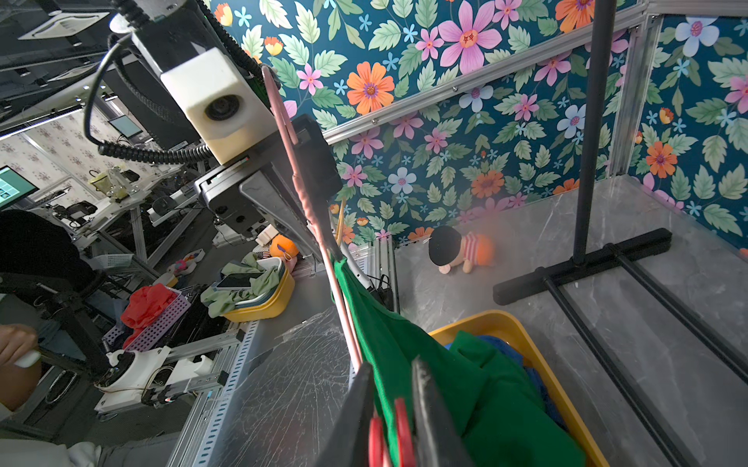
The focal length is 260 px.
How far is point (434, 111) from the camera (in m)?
0.704
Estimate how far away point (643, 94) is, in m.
0.654
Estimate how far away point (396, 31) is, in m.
0.594
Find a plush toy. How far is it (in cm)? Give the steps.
Position in the image: (453, 248)
Opposite edges: (429, 250), (494, 248)
Size in pixels = √((494 − 429)² + (250 − 248)²) = 65 px
Actual size ≈ 16.8 cm
Depth = focal length × actual size / size in pixels = 260 × 16.8 / 65 = 67.2 cm
